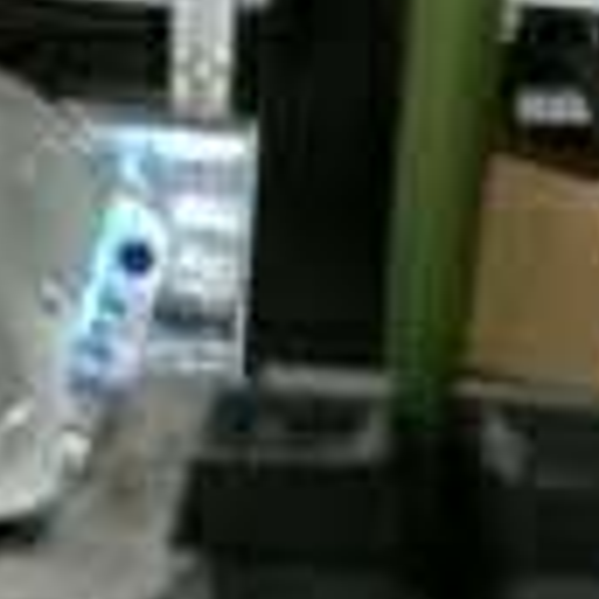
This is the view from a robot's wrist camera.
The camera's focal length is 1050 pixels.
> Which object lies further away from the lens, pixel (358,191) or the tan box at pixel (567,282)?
The tan box at pixel (567,282)
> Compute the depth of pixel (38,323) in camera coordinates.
14.7 inches
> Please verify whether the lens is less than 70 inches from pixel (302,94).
Yep
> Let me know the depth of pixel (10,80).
16.3 inches
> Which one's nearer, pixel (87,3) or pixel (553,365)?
Pixel (87,3)
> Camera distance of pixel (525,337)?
48.5 inches
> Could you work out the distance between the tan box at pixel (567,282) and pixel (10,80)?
35.0 inches
